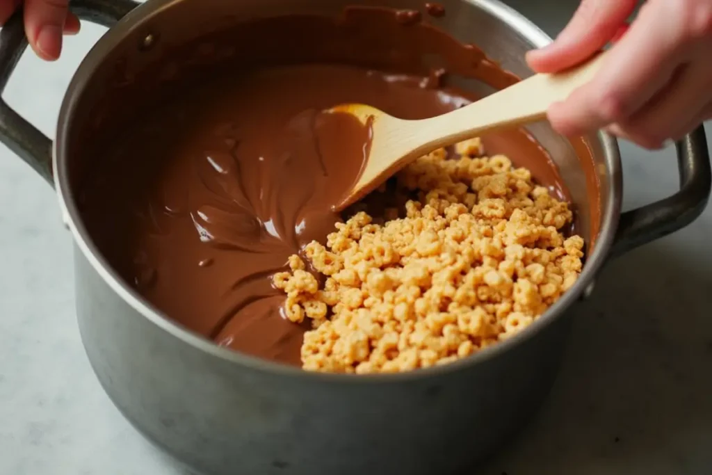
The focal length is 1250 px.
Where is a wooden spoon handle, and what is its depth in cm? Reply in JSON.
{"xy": [510, 105], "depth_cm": 54.0}
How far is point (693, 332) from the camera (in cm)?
60.8
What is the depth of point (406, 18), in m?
0.625
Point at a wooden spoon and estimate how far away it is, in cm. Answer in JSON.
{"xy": [456, 122], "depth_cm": 56.5}
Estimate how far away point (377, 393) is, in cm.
46.6
